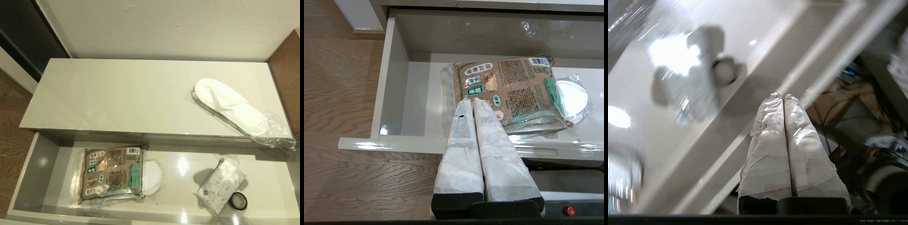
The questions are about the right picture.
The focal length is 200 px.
From the lens, the spot at <721, 13> is about 39.4cm away.
The range from the camera to the spot at <739, 104> is 44.6cm.
Relative to the camera, the spot at <754, 57> sits at a depth of 45.1cm.
The distance between the lens and the spot at <737, 29> is 41.5cm.
From where the picture was taken, the spot at <855, 132> is about 123.5cm away.
A straight line from the spot at <721, 13> to the spot at <855, 132> would be 112.8cm long.
The 3D distance between the spot at <739, 104> and the spot at <650, 45> comes to 20.4cm.
Looking through the camera, the spot at <610, 82> is about 39.4cm away.
